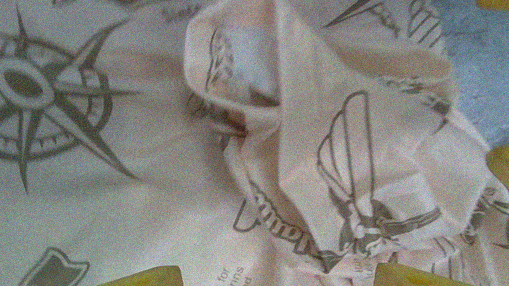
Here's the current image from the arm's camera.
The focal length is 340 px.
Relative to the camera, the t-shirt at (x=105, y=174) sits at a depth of 15.8 centimetres.
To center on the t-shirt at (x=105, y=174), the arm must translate left.
